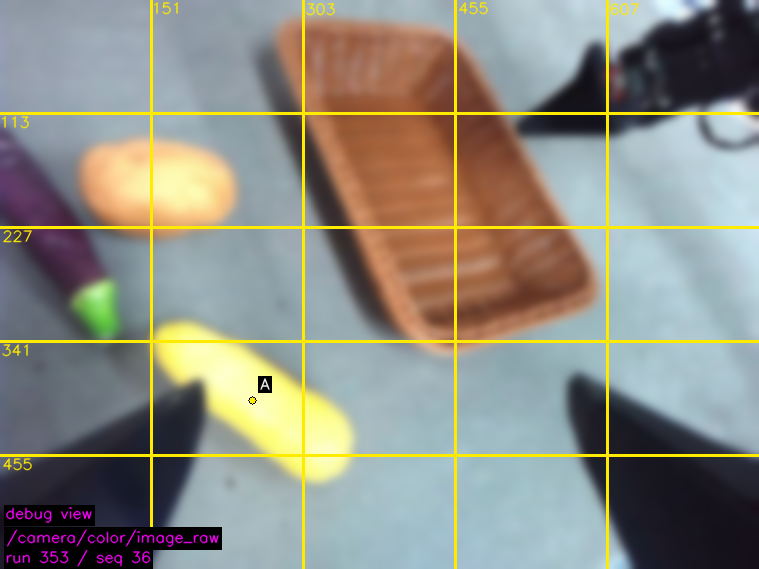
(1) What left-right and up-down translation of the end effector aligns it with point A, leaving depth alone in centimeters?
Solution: Left by 7.6 cm, down by 9.4 cm
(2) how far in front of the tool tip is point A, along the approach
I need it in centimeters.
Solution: 14.6 cm
